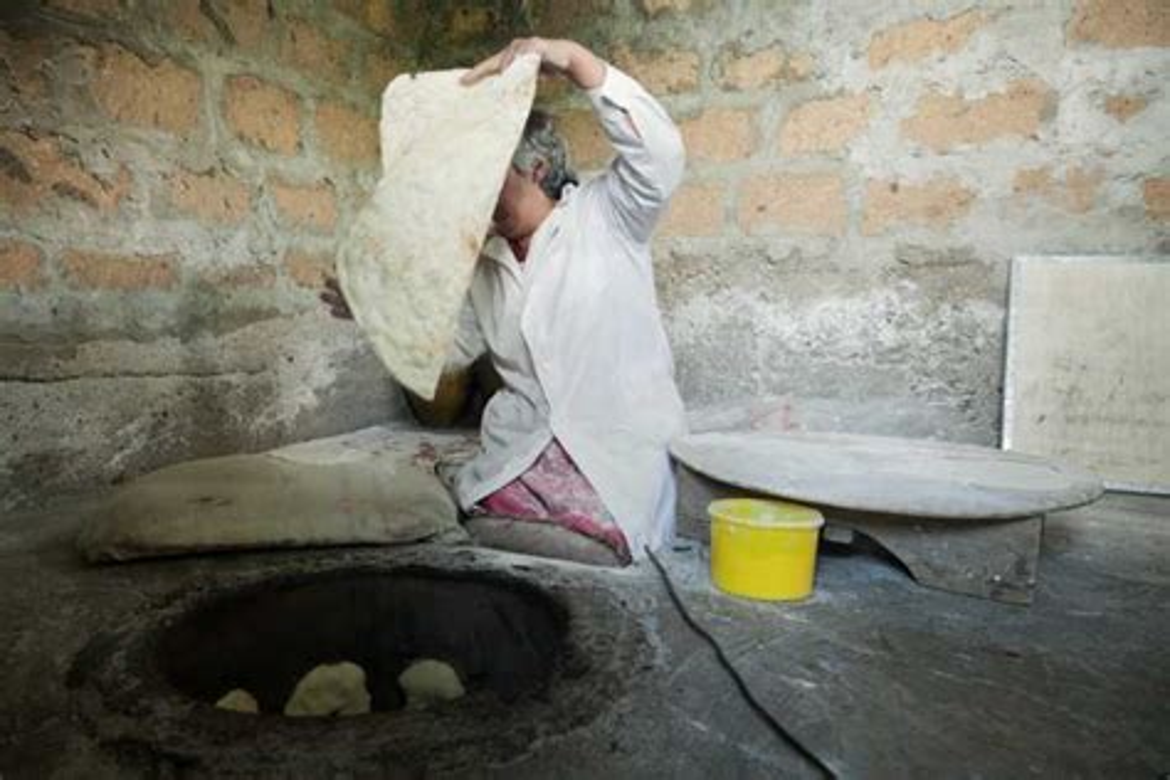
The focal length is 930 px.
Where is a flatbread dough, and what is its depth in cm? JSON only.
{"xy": [430, 213], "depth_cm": 160.7}
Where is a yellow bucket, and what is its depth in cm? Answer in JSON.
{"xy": [763, 549], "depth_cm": 164.6}
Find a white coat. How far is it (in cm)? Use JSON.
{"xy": [588, 331], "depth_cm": 190.0}
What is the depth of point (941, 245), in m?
2.401
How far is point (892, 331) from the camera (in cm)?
246.3
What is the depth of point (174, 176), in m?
2.224
